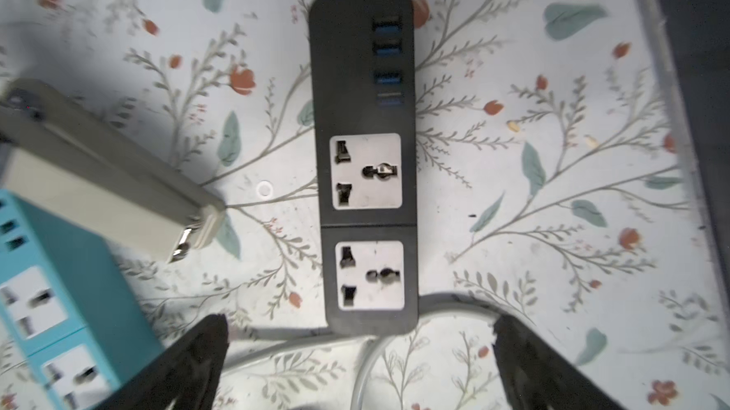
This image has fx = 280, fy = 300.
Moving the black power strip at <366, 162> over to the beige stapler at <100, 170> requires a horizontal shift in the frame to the left.
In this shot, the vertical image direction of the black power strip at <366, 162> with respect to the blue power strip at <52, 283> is up.
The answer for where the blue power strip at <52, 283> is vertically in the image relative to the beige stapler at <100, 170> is down.
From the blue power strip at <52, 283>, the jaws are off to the right as seen in the photo.
